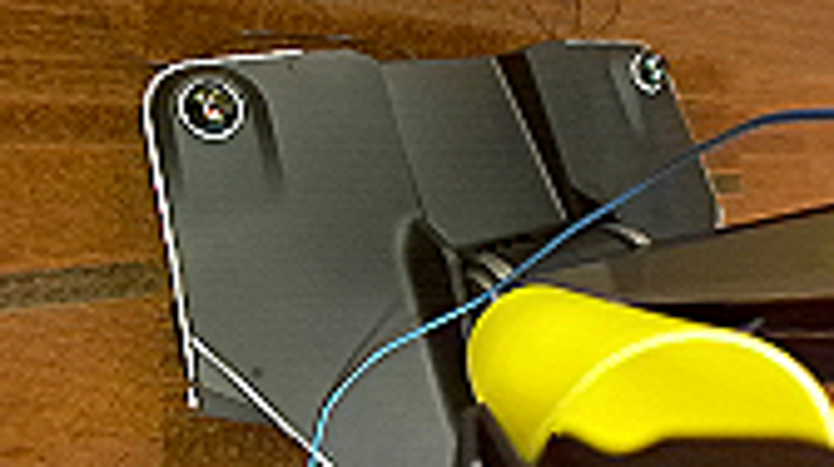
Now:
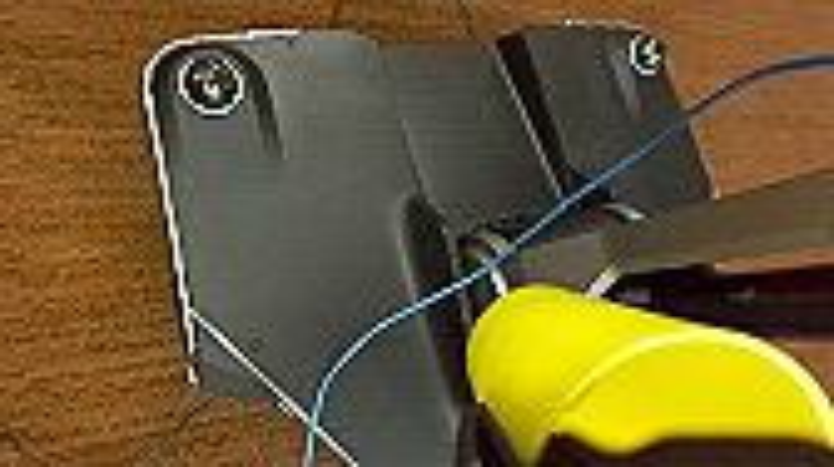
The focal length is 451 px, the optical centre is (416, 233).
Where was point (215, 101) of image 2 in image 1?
[215, 126]
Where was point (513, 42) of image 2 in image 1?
[514, 56]
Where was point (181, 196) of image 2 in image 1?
[181, 223]
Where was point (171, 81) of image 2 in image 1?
[171, 106]
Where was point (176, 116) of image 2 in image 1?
[176, 141]
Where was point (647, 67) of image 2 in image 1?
[651, 82]
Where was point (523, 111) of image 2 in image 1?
[523, 123]
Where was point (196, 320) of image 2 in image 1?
[196, 348]
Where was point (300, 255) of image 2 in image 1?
[301, 281]
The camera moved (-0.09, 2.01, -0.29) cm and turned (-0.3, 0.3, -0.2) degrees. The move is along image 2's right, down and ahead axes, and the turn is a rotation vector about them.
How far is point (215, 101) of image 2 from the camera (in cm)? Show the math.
In image 1: (215, 126)
Lens distortion: small
Corrected for the turn = (215, 126) rotated by (0.3, -0.3, 0.2) degrees = (212, 123)
Shift in y = 123 − 101 = 22 px
Pixels from centre = 123 − 233 = -110 px
Depth = (focal length × move down − pixels from centre × move ahead) ÷ shift = (451 × 2.01 − (-110) × (-0.29)) ÷ 22 = (906.51 − 31.9) ÷ 22 = 874.61 ÷ 22 = 39.8 cm
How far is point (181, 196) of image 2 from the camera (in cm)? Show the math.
In image 1: (181, 223)
Lens distortion: small
Corrected for the turn = (181, 223) rotated by (0.3, -0.3, 0.2) degrees = (178, 220)
Shift in y = 220 − 196 = 24 px
Pixels from centre = 220 − 233 = -13 px
Depth = (focal length × move down − pixels from centre × move ahead) ÷ shift = (451 × 2.01 − (-13) × (-0.29)) ÷ 24 = (906.51 − 3.77) ÷ 24 = 902.74 ÷ 24 = 37.6 cm
